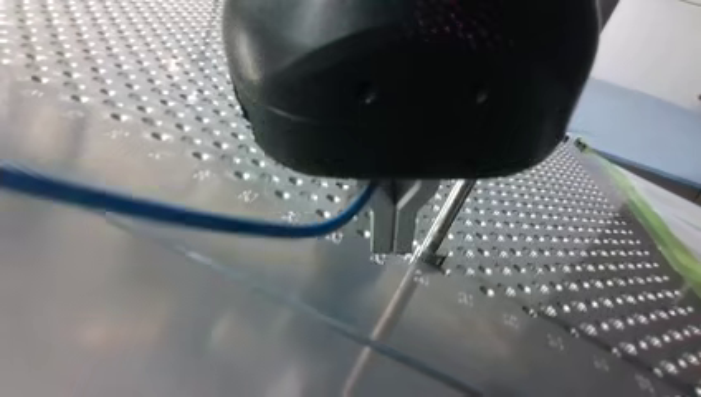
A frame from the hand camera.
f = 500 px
which farther the spot at column 280, row 265 or the spot at column 166, row 119: the spot at column 166, row 119
which farther the spot at column 14, row 119 or the spot at column 25, row 222: the spot at column 14, row 119
which farther the spot at column 587, row 346 or the spot at column 214, row 68: the spot at column 214, row 68
the spot at column 667, row 78 z distance from camera: 1330 millimetres
